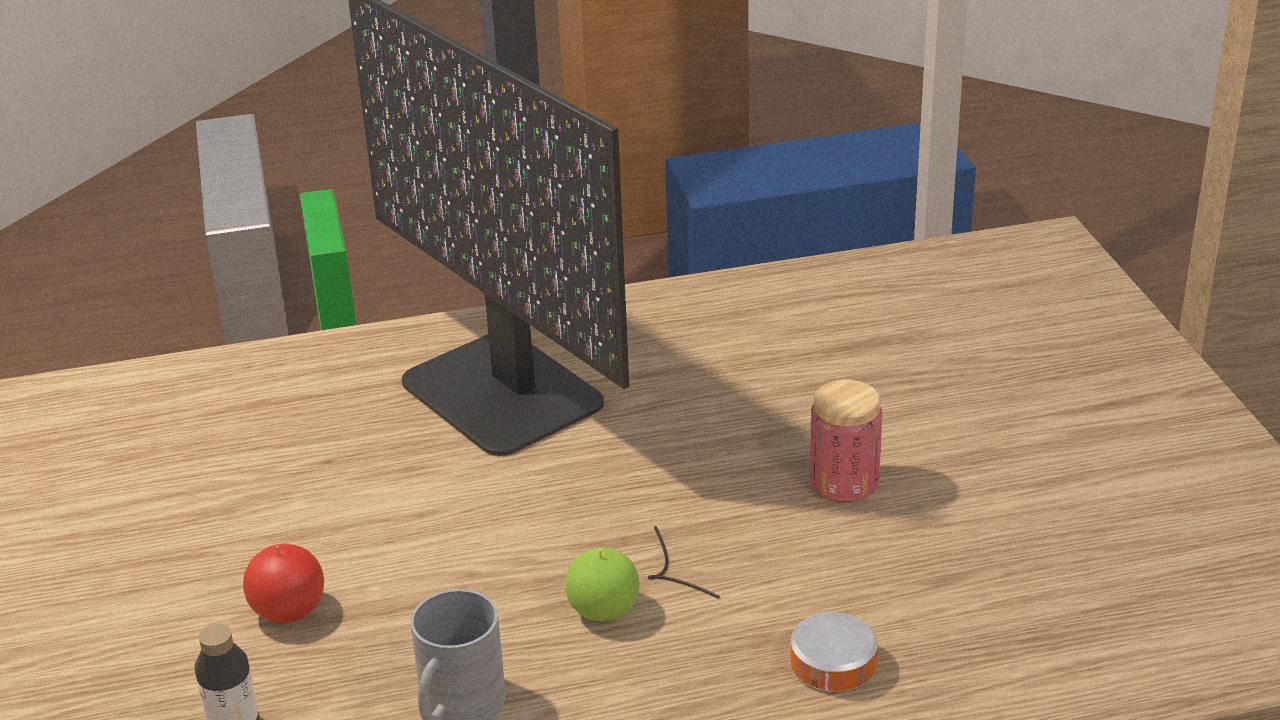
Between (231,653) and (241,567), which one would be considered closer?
(231,653)

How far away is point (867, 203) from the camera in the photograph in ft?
12.24

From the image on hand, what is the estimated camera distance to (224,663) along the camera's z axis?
173.1 cm

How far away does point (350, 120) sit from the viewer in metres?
4.66

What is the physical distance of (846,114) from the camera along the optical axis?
459.8cm

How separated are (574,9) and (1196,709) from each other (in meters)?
2.46

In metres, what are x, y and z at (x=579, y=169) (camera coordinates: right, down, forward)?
(-0.062, -0.196, 1.910)

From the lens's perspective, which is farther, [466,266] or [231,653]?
[466,266]

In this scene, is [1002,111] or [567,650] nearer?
[567,650]

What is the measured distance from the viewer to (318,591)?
6.237ft

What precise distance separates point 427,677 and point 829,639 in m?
0.40

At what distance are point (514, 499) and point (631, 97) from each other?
78.46 inches

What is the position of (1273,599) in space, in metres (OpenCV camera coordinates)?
(0.648, 0.245, 1.900)

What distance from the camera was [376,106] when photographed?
2222 millimetres

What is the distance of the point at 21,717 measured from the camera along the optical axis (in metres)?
1.82

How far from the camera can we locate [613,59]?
3879 mm

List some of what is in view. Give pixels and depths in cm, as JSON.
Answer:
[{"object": "mug", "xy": [462, 667], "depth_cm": 174.2}]

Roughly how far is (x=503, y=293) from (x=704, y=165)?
66.71 inches
